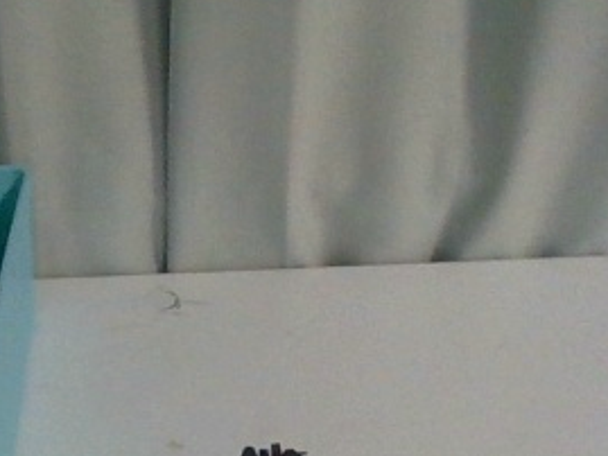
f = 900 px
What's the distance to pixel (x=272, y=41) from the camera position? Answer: The distance from the camera to pixel (x=272, y=41) is 0.54 meters.
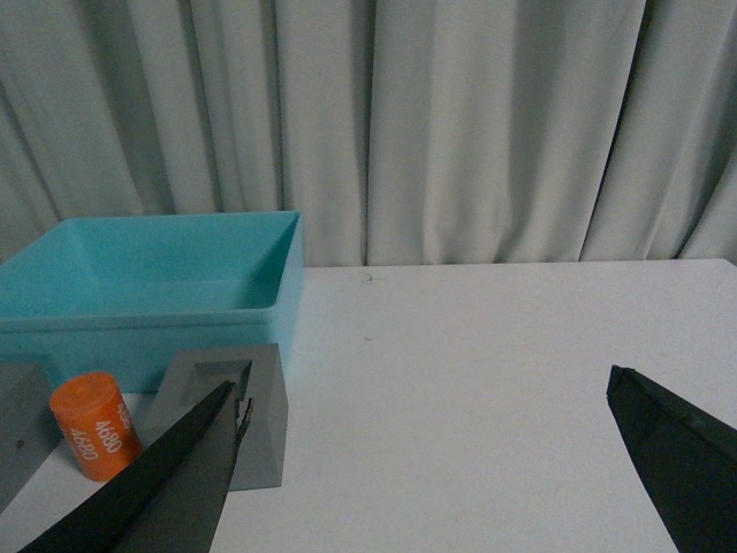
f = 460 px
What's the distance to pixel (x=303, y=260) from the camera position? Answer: The distance from the camera to pixel (x=303, y=260) is 0.68 meters.
